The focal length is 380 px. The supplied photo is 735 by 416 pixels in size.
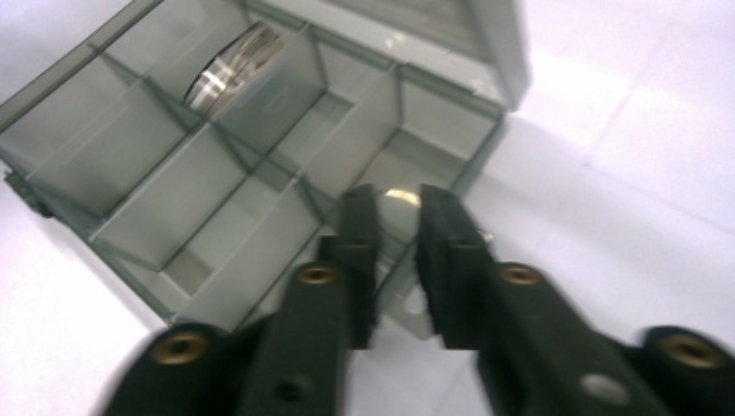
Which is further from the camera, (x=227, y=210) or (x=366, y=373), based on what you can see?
(x=227, y=210)

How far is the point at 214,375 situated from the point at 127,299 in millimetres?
145

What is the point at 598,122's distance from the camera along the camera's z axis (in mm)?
177

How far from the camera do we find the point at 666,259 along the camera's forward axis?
0.485 feet

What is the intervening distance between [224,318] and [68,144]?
100mm

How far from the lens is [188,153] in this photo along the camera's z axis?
14.9cm

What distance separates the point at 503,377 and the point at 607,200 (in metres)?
0.13

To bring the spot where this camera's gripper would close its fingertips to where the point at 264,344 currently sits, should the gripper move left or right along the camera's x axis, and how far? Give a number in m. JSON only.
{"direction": "left", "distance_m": 0.024}

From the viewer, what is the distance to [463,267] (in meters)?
0.07

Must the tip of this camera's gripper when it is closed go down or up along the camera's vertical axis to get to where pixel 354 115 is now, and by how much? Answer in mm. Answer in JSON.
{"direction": "up", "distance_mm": 42}

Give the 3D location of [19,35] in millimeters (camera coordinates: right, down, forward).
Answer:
(-244, -121, 264)

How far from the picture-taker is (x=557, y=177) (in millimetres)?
168

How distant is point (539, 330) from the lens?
5.6 cm

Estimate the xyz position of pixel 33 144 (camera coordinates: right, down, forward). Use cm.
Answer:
(-16.7, -3.2, 18.8)

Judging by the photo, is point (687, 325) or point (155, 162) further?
point (155, 162)

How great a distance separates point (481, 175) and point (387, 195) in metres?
0.04

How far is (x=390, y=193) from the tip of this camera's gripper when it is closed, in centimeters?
6.3

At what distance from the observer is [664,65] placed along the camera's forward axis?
0.19 metres

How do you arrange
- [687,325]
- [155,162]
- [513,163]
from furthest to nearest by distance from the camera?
[155,162]
[513,163]
[687,325]

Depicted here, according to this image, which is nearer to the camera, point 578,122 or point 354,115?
point 354,115

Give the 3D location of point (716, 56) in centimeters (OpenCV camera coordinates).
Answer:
(17.2, -7.5, 18.5)

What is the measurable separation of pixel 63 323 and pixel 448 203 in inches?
7.15

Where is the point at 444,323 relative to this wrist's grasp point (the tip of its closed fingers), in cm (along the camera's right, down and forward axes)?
(0.7, 1.8, -3.4)

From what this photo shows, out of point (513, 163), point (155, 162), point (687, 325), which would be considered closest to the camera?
point (687, 325)

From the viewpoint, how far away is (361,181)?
17.9 centimetres

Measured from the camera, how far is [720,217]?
15.2cm
